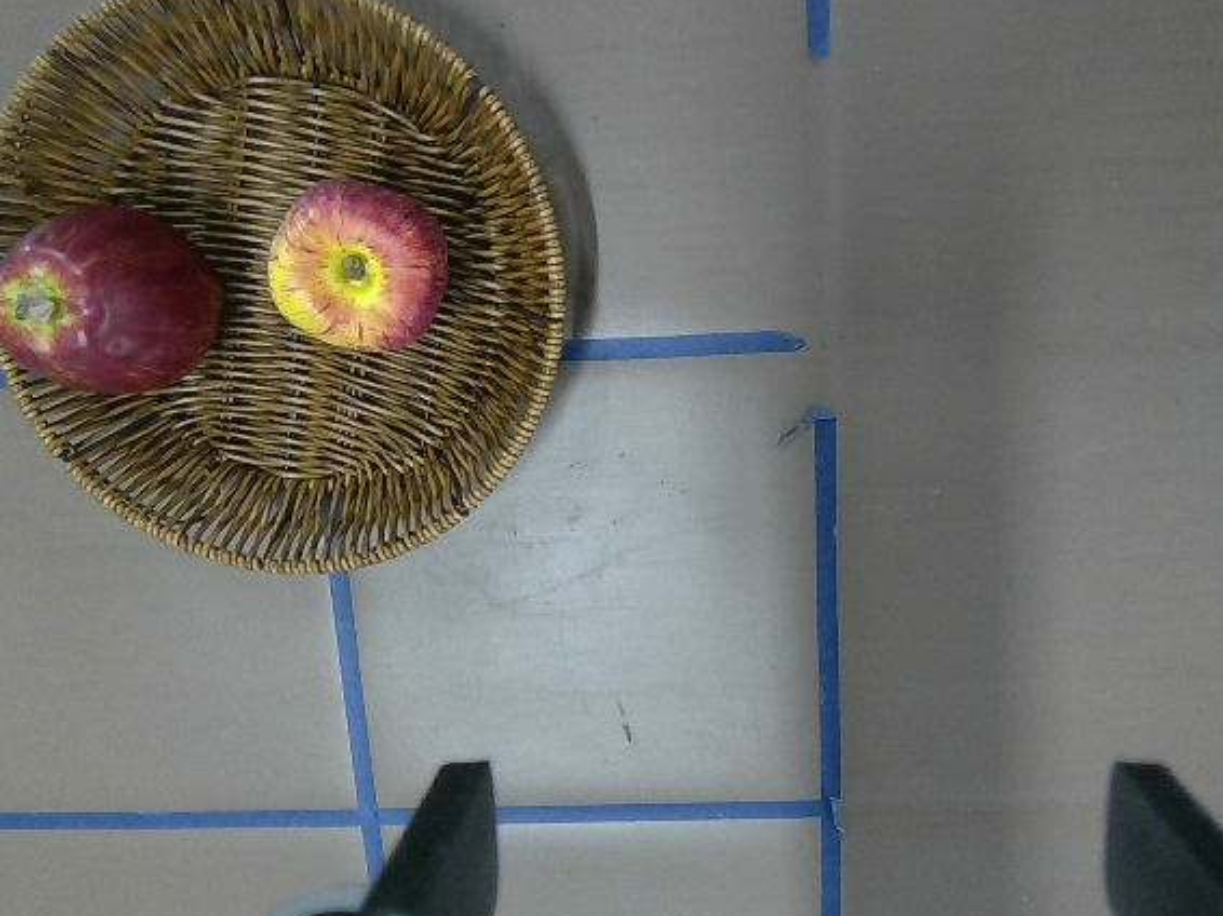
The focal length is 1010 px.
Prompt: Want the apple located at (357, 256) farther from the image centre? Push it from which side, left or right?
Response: right

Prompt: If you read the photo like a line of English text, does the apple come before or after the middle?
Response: before

